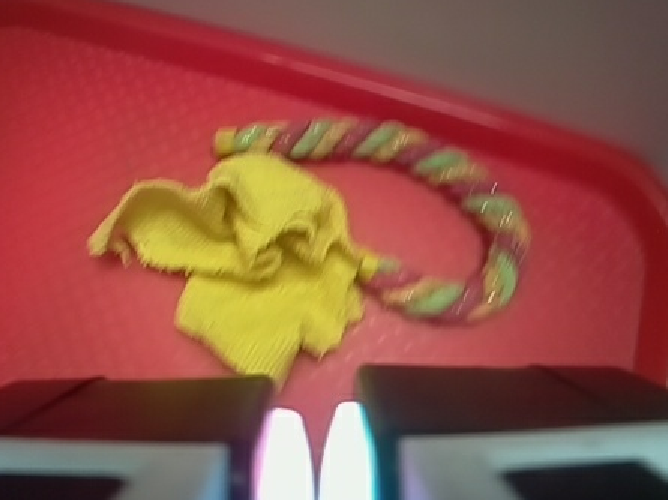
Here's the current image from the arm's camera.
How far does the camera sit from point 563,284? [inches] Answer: Around 8.8 in.
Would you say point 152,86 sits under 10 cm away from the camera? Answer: No.
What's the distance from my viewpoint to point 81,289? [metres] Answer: Around 0.211 m.
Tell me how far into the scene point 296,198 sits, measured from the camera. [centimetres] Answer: Around 20.2 cm.
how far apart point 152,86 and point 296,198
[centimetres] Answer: Around 10.3 cm.
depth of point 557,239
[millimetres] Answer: Around 229 mm.
